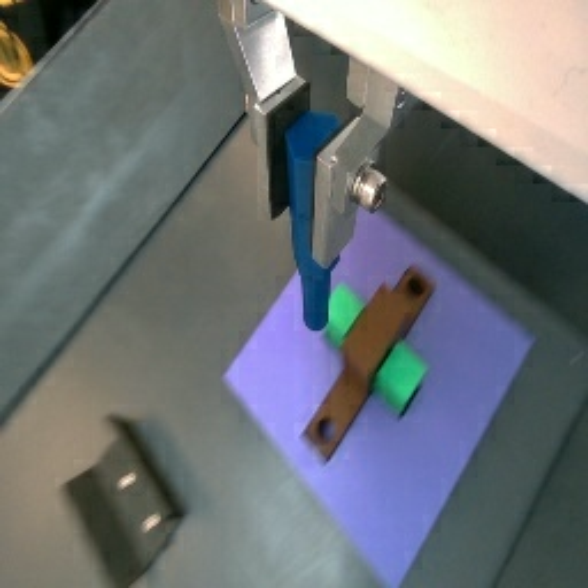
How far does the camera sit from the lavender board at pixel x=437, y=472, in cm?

33.9 cm

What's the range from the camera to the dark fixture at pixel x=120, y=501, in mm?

430 mm

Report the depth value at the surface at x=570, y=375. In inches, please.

15.3 in

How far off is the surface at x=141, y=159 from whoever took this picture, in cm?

52.5 cm

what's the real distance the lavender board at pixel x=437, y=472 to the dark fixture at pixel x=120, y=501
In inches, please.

14.2 in

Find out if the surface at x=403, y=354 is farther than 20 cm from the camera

yes

